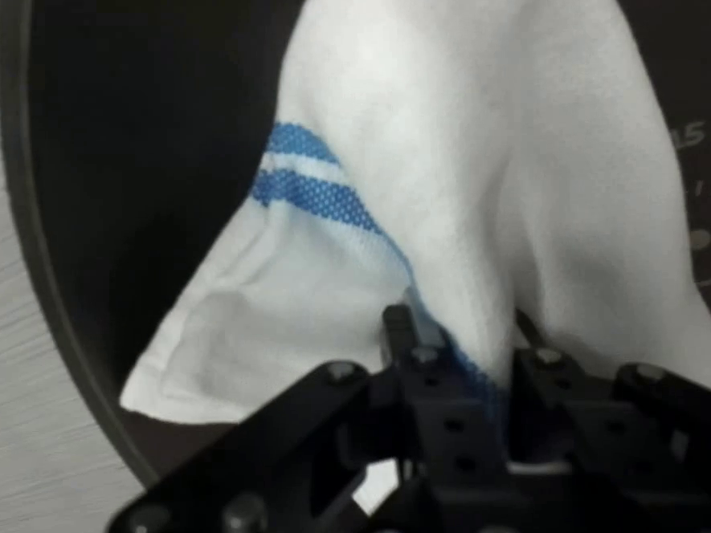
When the spot at <519, 164> and the spot at <561, 525> are compared by distance to the camera, the closer is the spot at <561, 525>.
From where the picture was taken, the spot at <109, 54> is about 12.0 centimetres away.
The distance from the camera to the spot at <56, 110> is 11.9 centimetres.
The camera sees the spot at <34, 217> at a depth of 12.8 centimetres.
The distance of the spot at <463, 58> from the spot at <275, 21> is about 4.8 centimetres.
As the crow flies, the spot at <109, 54> to the spot at <561, 525> is 11.9 centimetres.
The spot at <275, 21> has a depth from the camera of 14.0 centimetres.
